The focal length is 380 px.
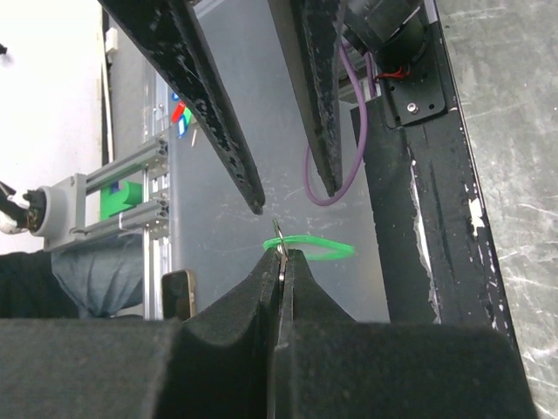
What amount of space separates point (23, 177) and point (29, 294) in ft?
4.324

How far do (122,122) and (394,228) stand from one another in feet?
7.639

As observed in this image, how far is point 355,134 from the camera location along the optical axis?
478 millimetres

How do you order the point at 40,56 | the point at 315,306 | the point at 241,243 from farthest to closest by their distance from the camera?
1. the point at 40,56
2. the point at 241,243
3. the point at 315,306

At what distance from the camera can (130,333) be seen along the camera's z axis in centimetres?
3.3

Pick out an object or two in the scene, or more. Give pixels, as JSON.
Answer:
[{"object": "keyring", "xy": [277, 232]}]

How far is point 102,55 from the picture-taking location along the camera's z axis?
267.6cm

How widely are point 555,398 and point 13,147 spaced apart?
2.451 metres

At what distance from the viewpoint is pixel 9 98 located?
6.938ft

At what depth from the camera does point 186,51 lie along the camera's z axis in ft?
0.293

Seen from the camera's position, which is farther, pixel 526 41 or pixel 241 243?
pixel 241 243

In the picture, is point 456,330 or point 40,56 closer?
point 456,330

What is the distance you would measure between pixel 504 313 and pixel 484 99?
0.222m

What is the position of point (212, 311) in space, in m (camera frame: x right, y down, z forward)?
(-0.015, 0.023, 0.085)

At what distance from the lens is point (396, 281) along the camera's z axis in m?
0.418

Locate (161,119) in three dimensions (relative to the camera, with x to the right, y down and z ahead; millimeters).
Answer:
(-230, -177, 755)

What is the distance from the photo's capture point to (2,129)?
204.1 centimetres

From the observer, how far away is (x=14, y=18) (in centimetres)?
225.4
